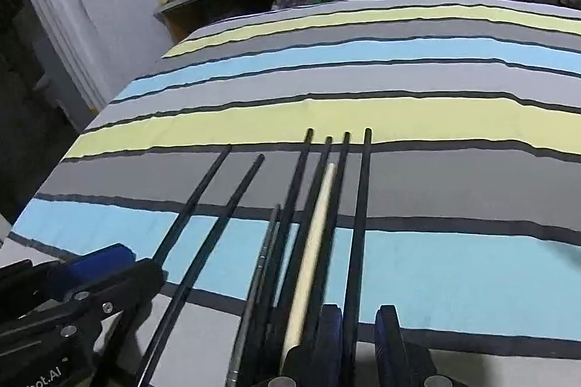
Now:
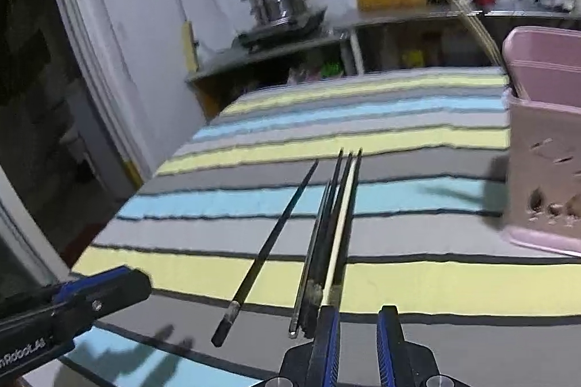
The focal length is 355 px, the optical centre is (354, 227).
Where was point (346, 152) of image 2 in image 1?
[324, 134]
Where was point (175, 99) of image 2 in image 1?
[143, 34]
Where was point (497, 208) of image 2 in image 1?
out of view
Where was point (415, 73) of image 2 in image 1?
[434, 1]
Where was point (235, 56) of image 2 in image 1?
out of view
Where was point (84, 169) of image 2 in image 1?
[61, 114]
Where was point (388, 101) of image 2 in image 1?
[401, 36]
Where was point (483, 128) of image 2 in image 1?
[573, 108]
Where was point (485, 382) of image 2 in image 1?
out of view
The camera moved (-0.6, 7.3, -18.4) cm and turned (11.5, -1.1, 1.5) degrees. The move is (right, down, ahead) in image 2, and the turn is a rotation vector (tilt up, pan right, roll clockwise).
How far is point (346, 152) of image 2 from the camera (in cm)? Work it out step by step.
Same point in image 1: (324, 134)
Lens distortion: small
Without the rotation = (324, 134) rotated by (-11.5, 1.1, -1.5) degrees = (330, 208)
Shift in y = 208 - 152 = 56 px
Pixels from centre = 208 - 227 = -19 px
Depth = (focal length × move down - pixels from centre × move ahead) / shift = (355 × 7.3 - (-19) × (-18.4)) / 56 = (2591.5 - 349.6) / 56 = 2241.9 / 56 = 40.0 cm
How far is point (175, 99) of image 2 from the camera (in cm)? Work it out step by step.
Same point in image 1: (143, 34)
Lens distortion: too large to triangulate
Depth ≈ 128.1 cm
